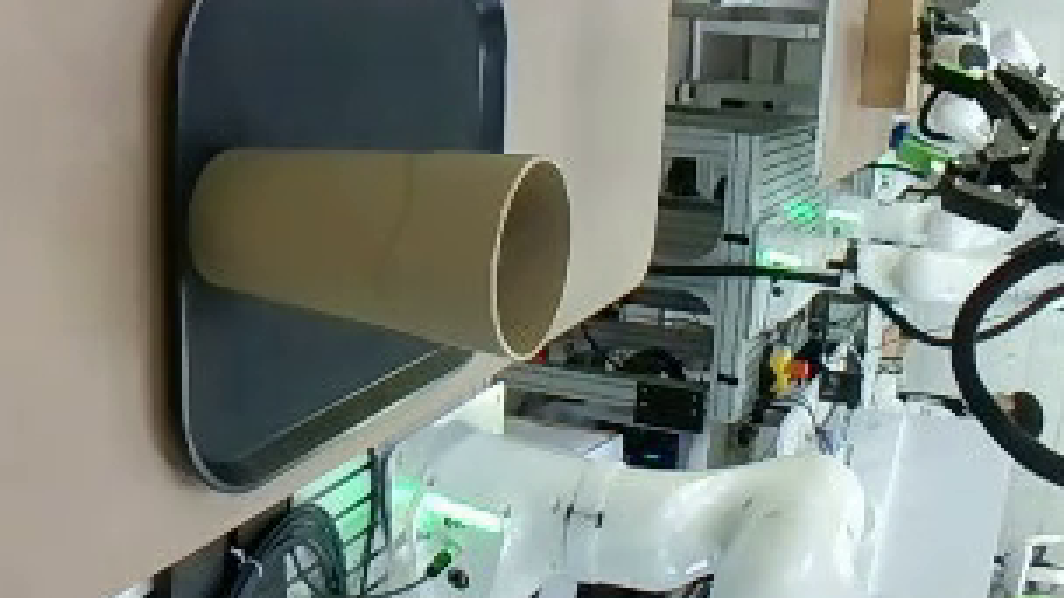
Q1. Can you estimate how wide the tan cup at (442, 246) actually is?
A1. 7.2 centimeters

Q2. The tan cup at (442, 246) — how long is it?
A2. 17.0 centimeters

